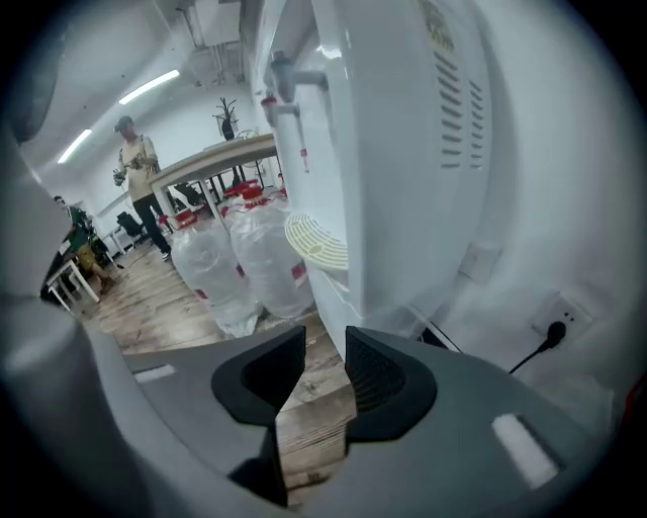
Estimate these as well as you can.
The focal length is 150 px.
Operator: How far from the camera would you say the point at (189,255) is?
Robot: 41.1 centimetres
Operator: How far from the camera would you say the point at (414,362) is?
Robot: 4.8 centimetres
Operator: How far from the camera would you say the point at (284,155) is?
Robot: 27.5 centimetres
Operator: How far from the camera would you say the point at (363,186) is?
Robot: 8.8 centimetres
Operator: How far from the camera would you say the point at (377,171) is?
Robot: 8.4 centimetres
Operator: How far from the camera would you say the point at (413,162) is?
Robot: 9.0 centimetres
